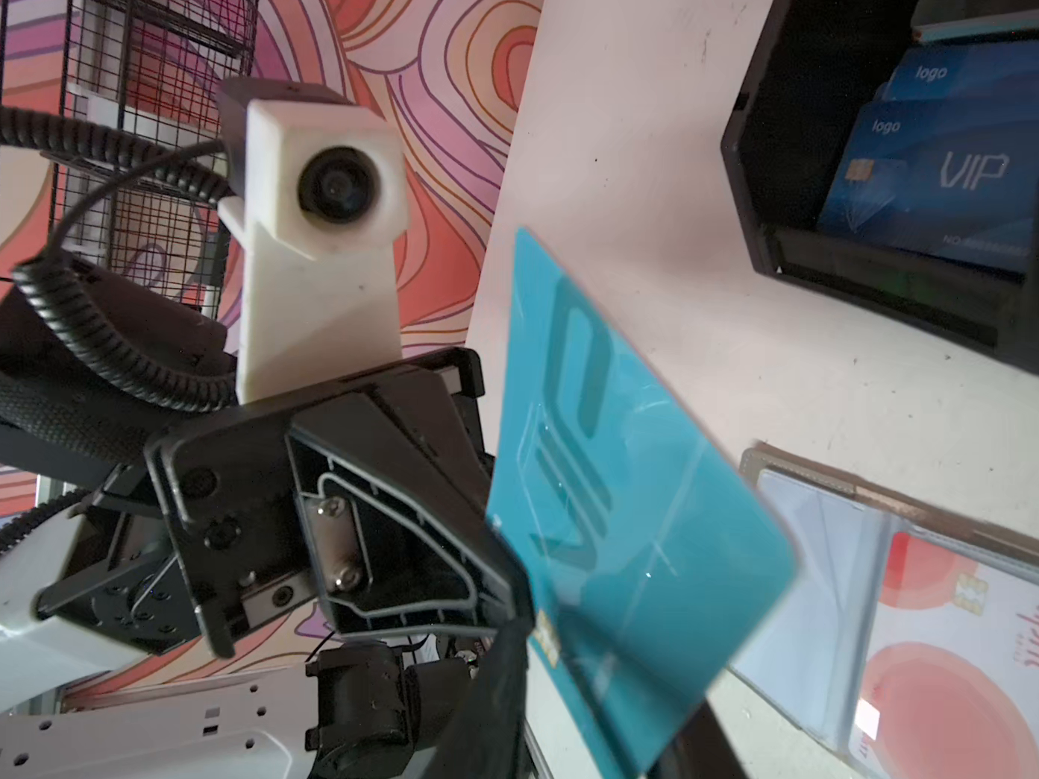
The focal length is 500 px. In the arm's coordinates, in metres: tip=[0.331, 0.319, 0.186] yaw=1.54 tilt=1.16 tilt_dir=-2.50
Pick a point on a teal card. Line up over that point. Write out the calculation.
Teal card: pixel (630, 502)
Going straight down, the gripper lands at: (580, 644)
Offset right in the picture ≈ 0.028 m
Offset up in the picture ≈ 0.022 m
Picture right, in the arm's axes = (cos(yaw), sin(yaw)) = (cos(1.54), sin(1.54)) = (0.031, 1.000)
Picture up, in the arm's axes = (-sin(yaw), cos(yaw)) = (-1.000, 0.031)
Move = offset right × picture right + offset up × picture up = 0.028 × (0.031, 1.000) + 0.022 × (-1.000, 0.031) = (-0.021, 0.029) m
Target = tip + move = (0.331, 0.319) + (-0.021, 0.029) = (0.310, 0.348) m
Length of the move = √((-0.021)² + 0.029²) = 0.036 m
Lined up before the move (within 0.02 m)? 0.036 ≥ 0.02, so no
